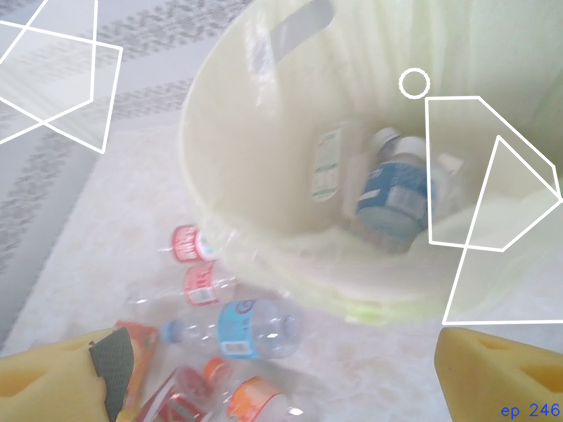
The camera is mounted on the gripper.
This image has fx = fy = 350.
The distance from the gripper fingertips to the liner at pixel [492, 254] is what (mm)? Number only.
87
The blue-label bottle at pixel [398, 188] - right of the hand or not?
yes
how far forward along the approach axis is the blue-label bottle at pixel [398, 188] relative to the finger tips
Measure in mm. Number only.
196
